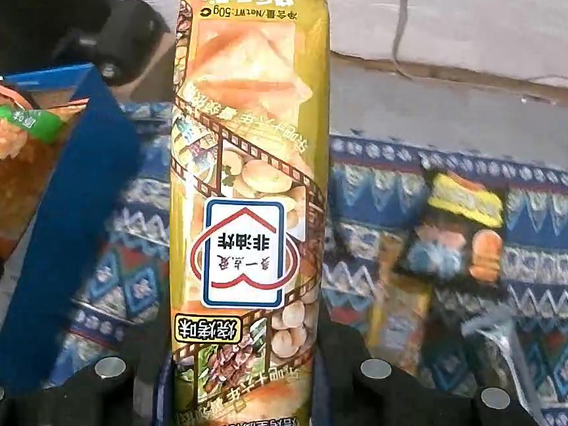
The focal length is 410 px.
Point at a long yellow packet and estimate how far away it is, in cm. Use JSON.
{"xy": [250, 123], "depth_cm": 9.0}
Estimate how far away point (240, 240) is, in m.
0.087
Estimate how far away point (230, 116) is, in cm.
9.1
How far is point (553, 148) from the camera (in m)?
0.696
